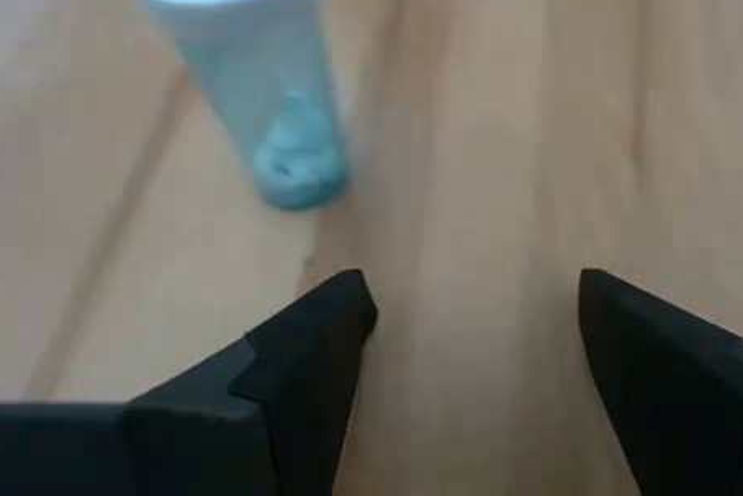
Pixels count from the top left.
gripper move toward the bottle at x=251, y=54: 32 mm left, 50 mm up, 22 mm back.
